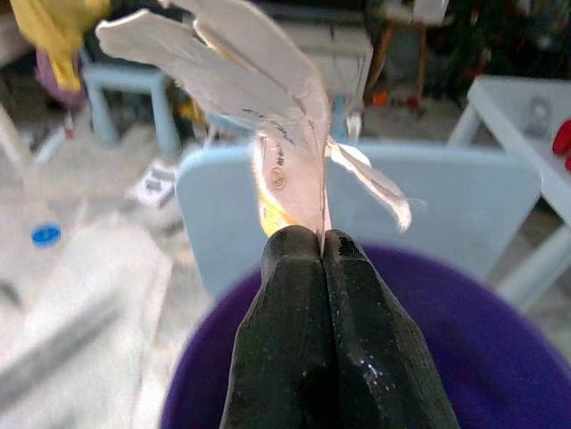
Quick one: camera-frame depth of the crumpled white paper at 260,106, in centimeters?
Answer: 11.4 cm.
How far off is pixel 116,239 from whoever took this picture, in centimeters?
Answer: 104.0 cm.
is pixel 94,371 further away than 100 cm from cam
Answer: No.
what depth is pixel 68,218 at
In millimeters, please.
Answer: 1082 mm.
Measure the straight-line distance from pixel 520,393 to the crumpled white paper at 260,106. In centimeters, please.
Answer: 30.9 cm.
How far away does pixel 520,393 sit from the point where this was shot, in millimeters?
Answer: 284 mm.
